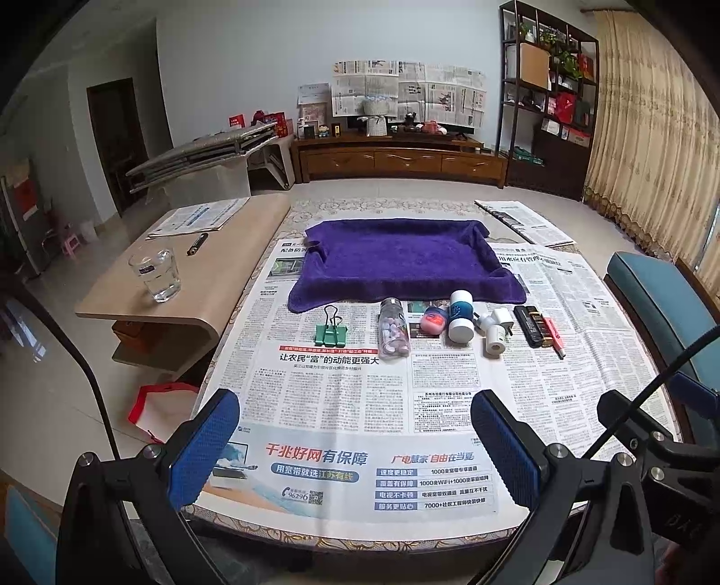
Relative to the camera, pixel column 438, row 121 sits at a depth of 180 centimetres.
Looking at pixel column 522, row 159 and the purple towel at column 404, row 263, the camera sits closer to the purple towel at column 404, row 263.
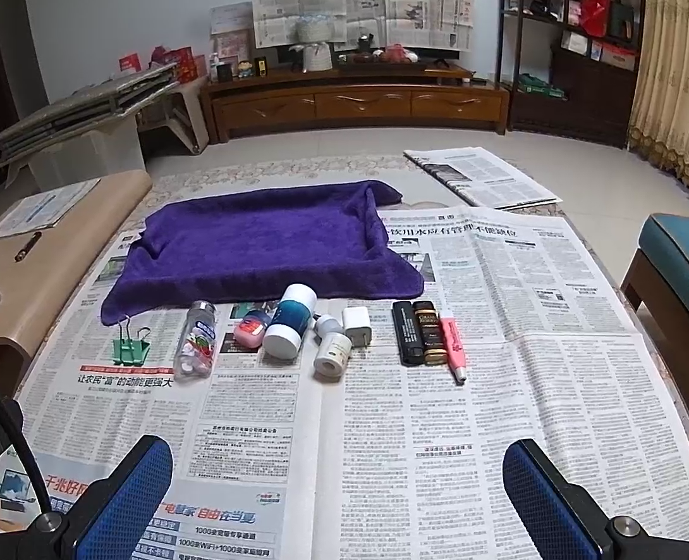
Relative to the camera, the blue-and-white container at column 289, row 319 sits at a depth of 37 centimetres.
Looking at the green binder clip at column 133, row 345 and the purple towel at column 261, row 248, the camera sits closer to the green binder clip.
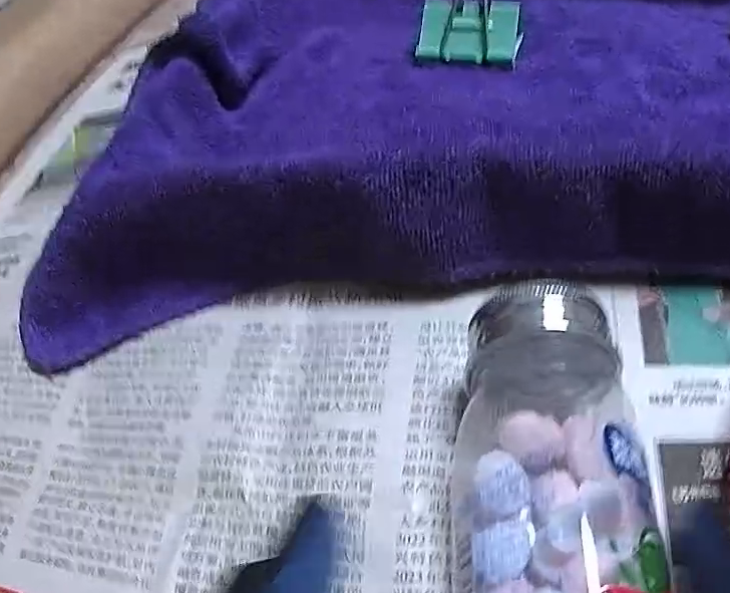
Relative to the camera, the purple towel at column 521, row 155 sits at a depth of 14 centimetres.
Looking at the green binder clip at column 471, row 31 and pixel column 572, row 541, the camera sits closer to pixel column 572, row 541.
